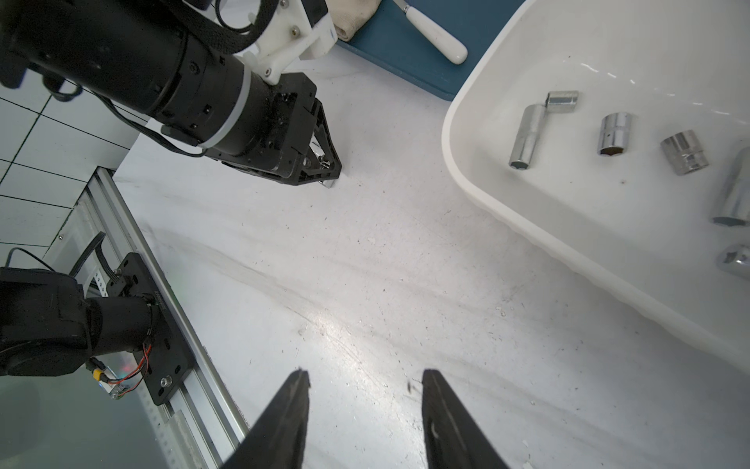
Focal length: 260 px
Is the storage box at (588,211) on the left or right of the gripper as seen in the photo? Right.
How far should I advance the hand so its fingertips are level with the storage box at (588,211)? 12.9cm.
